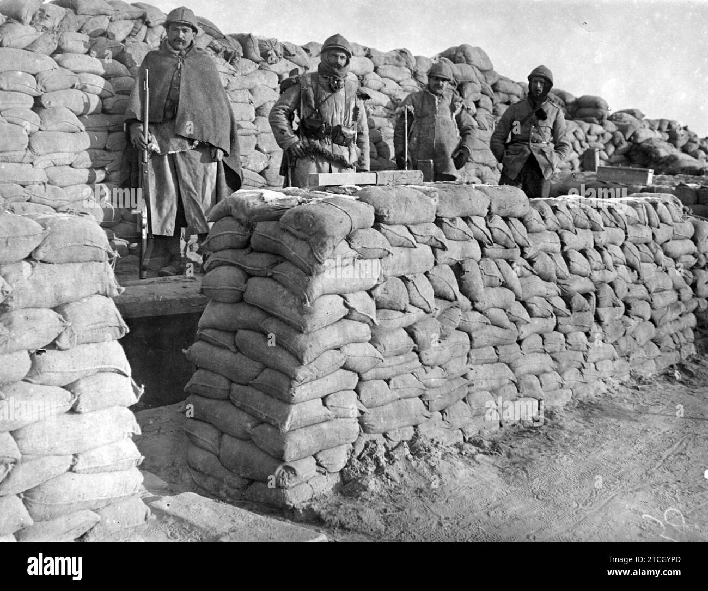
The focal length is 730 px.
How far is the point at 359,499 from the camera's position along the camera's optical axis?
11.6 ft

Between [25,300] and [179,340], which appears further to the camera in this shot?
[179,340]

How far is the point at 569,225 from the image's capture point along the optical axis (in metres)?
5.18

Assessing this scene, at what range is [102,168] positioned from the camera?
22.5 feet

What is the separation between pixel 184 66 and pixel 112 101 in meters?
1.13

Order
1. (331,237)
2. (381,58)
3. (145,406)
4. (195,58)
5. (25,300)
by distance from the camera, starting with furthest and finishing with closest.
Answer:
(381,58) > (195,58) > (145,406) > (331,237) > (25,300)

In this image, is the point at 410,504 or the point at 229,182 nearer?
the point at 410,504

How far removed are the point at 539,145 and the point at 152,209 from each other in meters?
3.52

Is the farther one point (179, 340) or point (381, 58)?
point (381, 58)

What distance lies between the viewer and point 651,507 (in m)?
3.70

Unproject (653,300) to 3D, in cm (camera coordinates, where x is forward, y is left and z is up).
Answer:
(588, -239, -4)

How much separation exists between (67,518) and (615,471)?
289cm

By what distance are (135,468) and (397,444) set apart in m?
1.50

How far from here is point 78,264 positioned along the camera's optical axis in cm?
274

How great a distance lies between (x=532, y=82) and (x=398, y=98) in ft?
12.5

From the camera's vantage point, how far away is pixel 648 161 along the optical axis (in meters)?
14.0

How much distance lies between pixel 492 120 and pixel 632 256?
6.42m

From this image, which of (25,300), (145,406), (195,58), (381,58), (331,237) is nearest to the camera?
(25,300)

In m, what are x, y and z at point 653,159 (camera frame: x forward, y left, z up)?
(13.89, -5.67, 2.57)

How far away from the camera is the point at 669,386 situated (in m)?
5.66

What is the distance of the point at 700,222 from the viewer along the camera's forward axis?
6555mm

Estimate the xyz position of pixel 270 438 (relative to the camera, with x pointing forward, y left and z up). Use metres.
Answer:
(3.48, 0.40, -0.68)

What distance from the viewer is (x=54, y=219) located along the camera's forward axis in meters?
2.71
